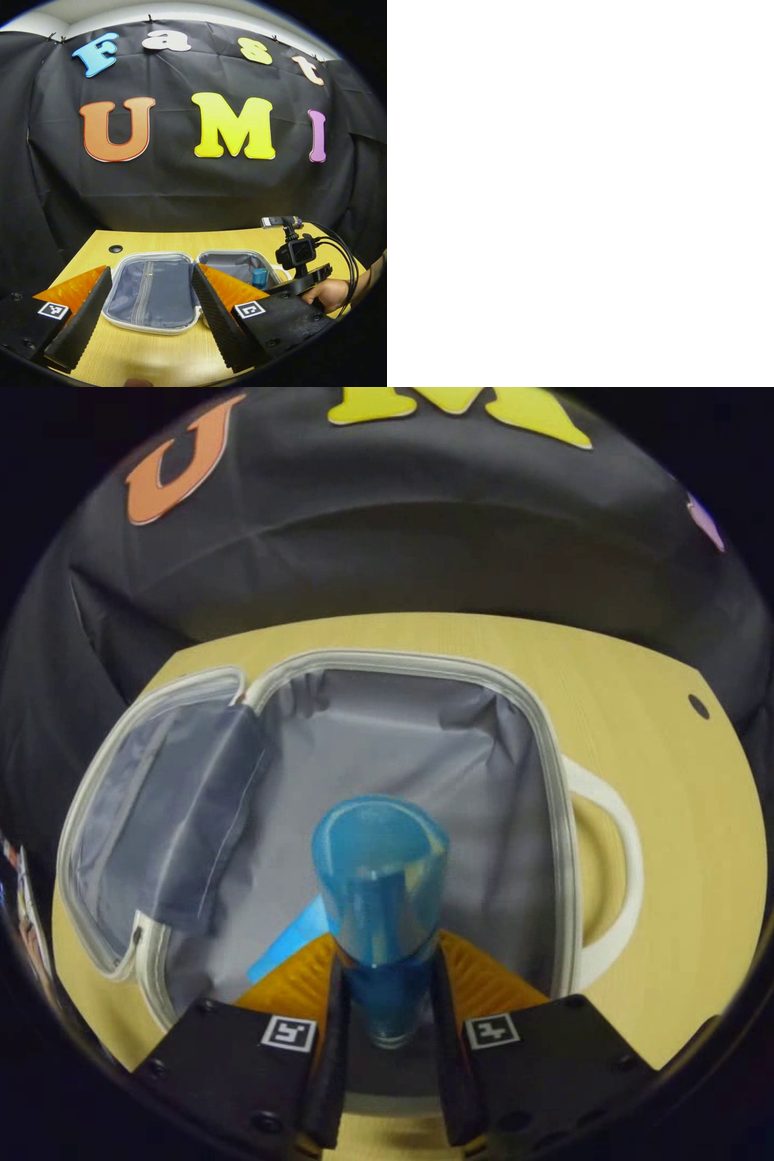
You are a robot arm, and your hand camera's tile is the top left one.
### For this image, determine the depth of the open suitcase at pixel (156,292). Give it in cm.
around 32.6 cm

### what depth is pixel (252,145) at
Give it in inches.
around 25.4 in

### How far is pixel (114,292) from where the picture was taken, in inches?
around 11.6 in

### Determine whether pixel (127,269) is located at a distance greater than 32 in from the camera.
no

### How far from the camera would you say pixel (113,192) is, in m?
around 0.626 m

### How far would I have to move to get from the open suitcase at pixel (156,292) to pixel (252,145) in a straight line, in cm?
around 65.2 cm

